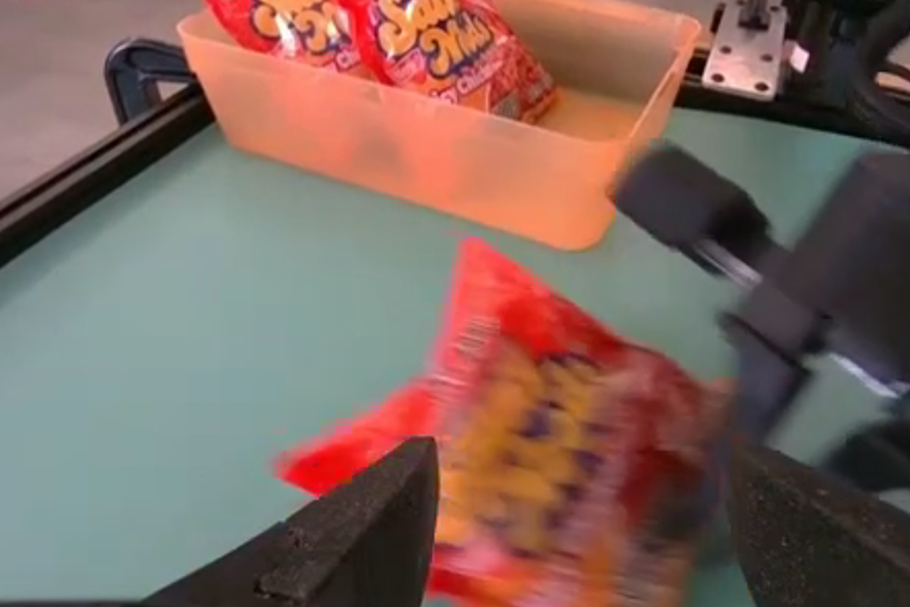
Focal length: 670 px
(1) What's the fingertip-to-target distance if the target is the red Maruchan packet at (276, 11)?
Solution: 34.6cm
